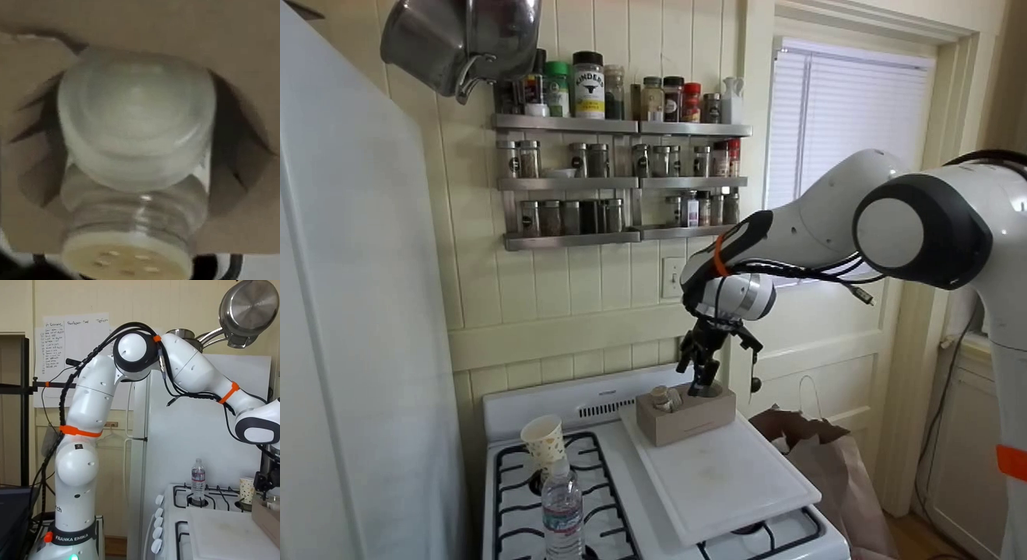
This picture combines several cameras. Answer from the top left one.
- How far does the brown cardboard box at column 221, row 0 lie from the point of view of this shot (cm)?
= 17.7
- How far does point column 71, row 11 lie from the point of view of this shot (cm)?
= 18.0
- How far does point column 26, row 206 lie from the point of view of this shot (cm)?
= 23.7
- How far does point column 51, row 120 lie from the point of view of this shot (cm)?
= 22.0
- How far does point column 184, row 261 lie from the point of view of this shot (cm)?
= 21.1
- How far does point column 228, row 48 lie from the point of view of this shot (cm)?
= 18.9
